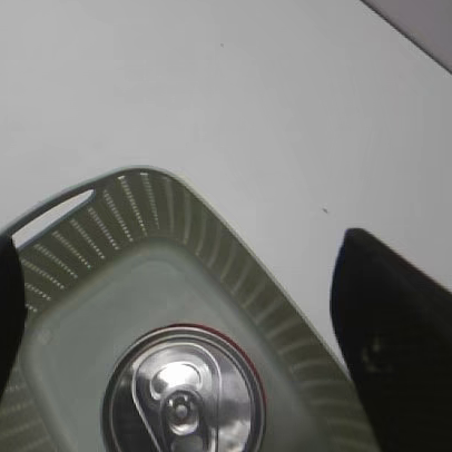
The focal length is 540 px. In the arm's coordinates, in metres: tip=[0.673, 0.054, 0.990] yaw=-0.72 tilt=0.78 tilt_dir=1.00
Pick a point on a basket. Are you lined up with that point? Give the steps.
Basket: pixel (196, 233)
Going straight down, the gripper lands at: (228, 327)
Offset right in the picture ≈ -0.016 m
Offset up in the picture ≈ 0.054 m
Picture right, in the arm's axes = (cos(yaw), sin(yaw)) = (cos(-0.72), sin(-0.72)) = (0.752, -0.659)
Picture up, in the arm's axes = (-sin(yaw), cos(yaw)) = (0.659, 0.752)
Move = offset right * picture right + offset up * picture up = -0.016 * (0.752, -0.659) + 0.054 * (0.659, 0.752) = (0.024, 0.051) m
New position = tip + move = (0.673, 0.054) + (0.024, 0.051) = (0.697, 0.105) m
Distance to move = sqrt(0.024^2 + 0.051^2) = 0.056 m
Lined up (within 0.02 m)? 0.056 >= 0.02, so no
